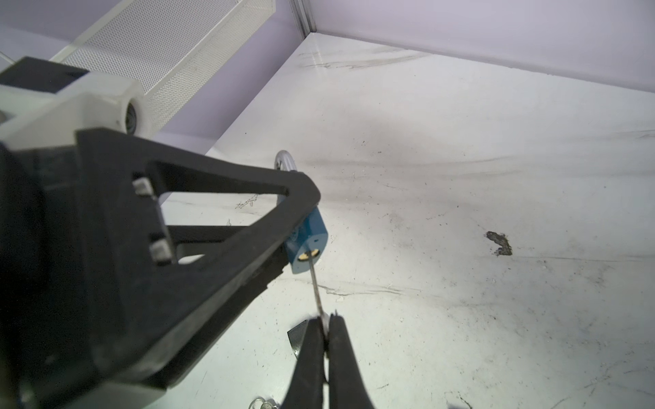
[request] i need the depth for pixel [150, 246]
[reply] 5.7cm
[request] Which is the more distant of pixel [467, 13] and pixel [361, 279]?
[reply] pixel [467, 13]
[request] How far away from the viewer does pixel [590, 121] sit?
[reply] 30.6cm
[request] How long would a straight line from pixel [488, 178] to pixel [314, 258] be?
[reply] 30.8cm
[request] What's the distance to pixel [203, 173] from the camera position?
[reply] 8.4cm
[request] Distance of pixel [361, 279] relative to pixel [590, 121]?
[reply] 36.4cm
